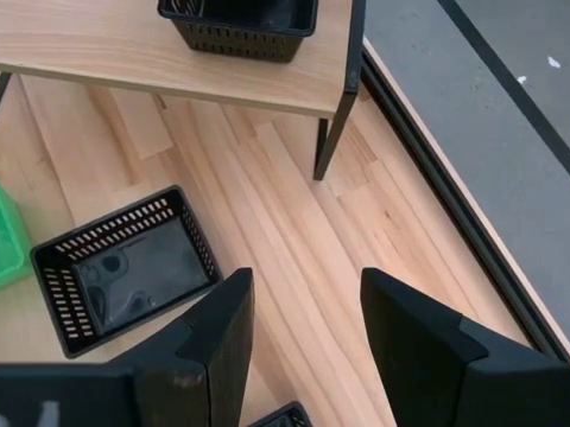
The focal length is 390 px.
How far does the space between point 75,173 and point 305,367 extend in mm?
337

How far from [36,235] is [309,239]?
0.992ft

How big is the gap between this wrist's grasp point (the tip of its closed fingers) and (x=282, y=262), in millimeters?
319

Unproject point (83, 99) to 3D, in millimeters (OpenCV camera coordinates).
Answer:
(-249, -142, 466)

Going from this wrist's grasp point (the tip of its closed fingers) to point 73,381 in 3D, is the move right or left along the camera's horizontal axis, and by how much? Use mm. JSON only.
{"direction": "left", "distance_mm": 27}

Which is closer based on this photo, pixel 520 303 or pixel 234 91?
pixel 234 91

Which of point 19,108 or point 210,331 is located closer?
point 210,331

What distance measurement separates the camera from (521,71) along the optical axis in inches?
62.60

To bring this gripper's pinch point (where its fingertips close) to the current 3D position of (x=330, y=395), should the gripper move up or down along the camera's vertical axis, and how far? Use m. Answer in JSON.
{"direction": "down", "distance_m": 0.166}

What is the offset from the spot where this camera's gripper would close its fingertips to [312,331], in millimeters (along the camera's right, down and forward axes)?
(22, 106, 297)

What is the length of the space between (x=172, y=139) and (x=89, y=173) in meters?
0.103

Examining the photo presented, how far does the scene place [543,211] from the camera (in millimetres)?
1406

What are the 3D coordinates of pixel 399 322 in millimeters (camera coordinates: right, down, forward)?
(25, 24, 84)

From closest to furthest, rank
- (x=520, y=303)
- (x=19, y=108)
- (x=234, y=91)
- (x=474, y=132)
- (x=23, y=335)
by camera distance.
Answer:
(x=234, y=91), (x=23, y=335), (x=520, y=303), (x=19, y=108), (x=474, y=132)

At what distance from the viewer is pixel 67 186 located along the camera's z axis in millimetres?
431

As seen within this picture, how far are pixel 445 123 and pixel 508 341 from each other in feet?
5.167

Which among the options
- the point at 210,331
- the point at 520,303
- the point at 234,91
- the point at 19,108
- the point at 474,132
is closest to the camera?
the point at 210,331

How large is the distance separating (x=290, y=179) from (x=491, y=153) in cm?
128.0

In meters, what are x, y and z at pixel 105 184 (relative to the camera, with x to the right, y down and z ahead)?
(-0.208, -0.033, 0.436)

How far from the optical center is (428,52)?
5.188 feet

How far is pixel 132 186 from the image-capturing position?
17.23 inches

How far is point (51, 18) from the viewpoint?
322mm

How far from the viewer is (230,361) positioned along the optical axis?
72 millimetres

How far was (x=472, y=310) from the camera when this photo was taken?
1.397 feet

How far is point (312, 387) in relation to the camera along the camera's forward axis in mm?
390

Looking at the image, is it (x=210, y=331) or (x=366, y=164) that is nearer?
(x=210, y=331)

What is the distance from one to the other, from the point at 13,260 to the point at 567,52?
6.762 feet
